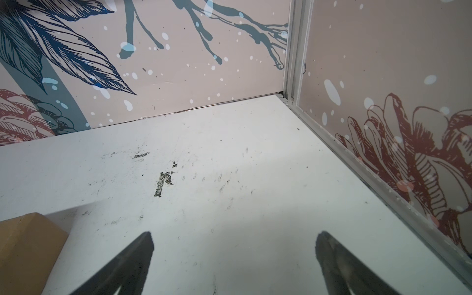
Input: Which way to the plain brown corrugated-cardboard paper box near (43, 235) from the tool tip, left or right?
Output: Left
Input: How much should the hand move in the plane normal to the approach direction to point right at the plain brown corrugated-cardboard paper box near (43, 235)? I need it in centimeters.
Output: Left: 21.2 centimeters, down: 7.9 centimeters
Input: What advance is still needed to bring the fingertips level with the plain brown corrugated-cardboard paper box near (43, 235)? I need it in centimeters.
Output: 6.3 centimeters
